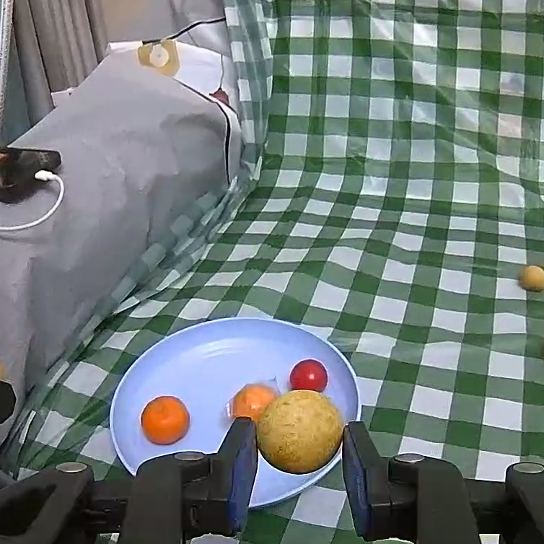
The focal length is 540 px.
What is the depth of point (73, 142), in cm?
51.8
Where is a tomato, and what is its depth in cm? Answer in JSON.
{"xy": [311, 375], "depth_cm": 43.3}
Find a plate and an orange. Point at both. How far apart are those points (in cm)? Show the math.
Plate: at (206, 362), depth ≈ 47.3 cm
Orange: at (162, 417), depth ≈ 39.8 cm
Difference in the image plane ≈ 4.1 cm
Depth difference = 47.3 - 39.8 = 7.5 cm
Total distance = √(difference in the image plane² + depth difference²) = √(4.1² + 7.5²) = 8.5 cm
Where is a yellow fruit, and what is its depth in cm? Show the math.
Pixel: (299, 427)
Edge pixels: (271, 403), (328, 460)
Span in the image = √((328 - 271)² + (460 - 403)²) = 81 px
Real span ≈ 2.1 cm
Distance = focal length · real span / span in the image = 540 · 2.1 / 81 = 14.0 cm
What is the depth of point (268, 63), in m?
0.677
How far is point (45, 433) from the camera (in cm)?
41.4
